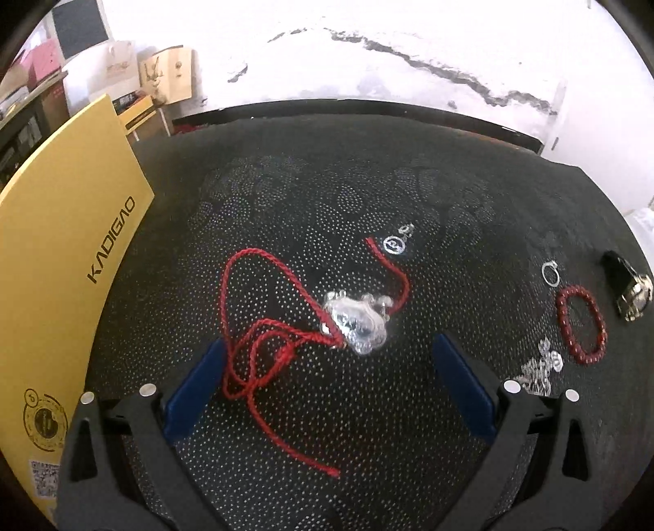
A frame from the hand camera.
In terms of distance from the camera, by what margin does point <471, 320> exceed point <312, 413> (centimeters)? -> 2.2cm
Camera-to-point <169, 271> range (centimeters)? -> 13.6cm
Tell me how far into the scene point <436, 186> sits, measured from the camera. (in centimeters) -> 18.0cm
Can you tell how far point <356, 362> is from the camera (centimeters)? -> 10.8cm
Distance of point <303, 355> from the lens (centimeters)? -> 11.0cm
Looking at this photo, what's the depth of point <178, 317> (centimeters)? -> 11.9cm
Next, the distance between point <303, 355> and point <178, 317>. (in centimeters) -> 7.3cm
